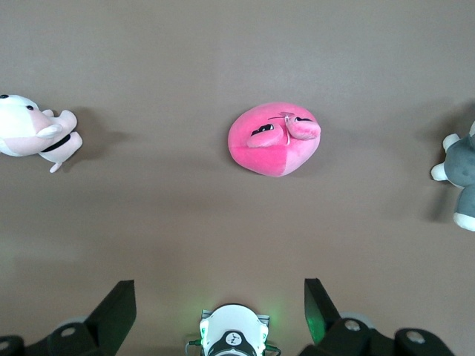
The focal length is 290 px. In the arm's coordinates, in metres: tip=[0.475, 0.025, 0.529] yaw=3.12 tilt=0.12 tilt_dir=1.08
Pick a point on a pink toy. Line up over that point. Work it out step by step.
Pink toy: at (272, 139)
Spot straight below the gripper: (243, 161)
Gap right in the image ~ 0.054 m
Gap up in the image ~ 0.052 m
Image right, in the arm's axes = (cos(yaw), sin(yaw)) = (cos(3.12), sin(3.12)) = (-1.000, 0.022)
Image up, in the arm's axes = (-sin(yaw), cos(yaw)) = (-0.022, -1.000)
Move = gap right * image right + gap up * image up = 0.054 * (-1.000, 0.022) + 0.052 * (-0.022, -1.000) = (-0.055, -0.051) m
New position = tip + move = (0.475, 0.025) + (-0.055, -0.051) = (0.420, -0.026) m
Length of the move = sqrt((-0.055)**2 + (-0.051)**2) = 0.075 m
Lined up before the move (within 0.02 m)? 0.075 >= 0.02, so no
